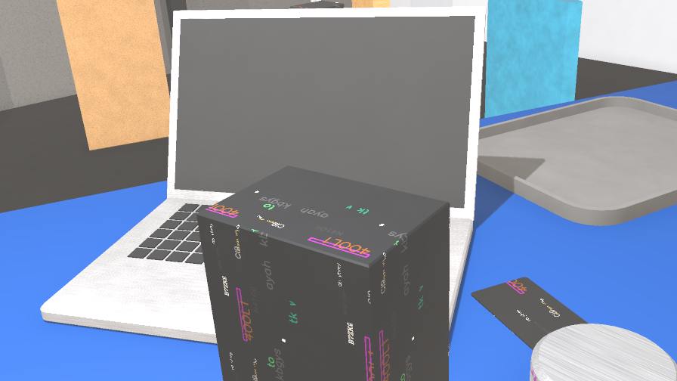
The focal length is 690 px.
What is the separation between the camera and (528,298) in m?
0.54

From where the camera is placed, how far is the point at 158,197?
2.498ft

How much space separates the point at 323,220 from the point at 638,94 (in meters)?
0.83

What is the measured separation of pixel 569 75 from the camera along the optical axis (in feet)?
7.53

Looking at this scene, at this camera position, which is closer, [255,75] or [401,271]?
[401,271]

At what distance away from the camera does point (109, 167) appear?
280.3cm

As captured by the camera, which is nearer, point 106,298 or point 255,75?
point 106,298

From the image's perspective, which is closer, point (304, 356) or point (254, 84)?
point (304, 356)

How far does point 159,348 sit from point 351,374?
0.831 feet

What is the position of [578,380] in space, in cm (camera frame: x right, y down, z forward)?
(13.9, 11.0, 39.8)

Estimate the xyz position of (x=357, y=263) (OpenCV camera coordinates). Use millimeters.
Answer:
(8, 29, 273)

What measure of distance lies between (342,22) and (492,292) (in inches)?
11.74

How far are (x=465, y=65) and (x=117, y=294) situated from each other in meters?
0.37

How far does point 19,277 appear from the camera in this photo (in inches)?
24.30

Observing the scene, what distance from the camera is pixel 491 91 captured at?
8.877 feet

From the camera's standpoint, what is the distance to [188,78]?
2.357ft

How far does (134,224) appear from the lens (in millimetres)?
702
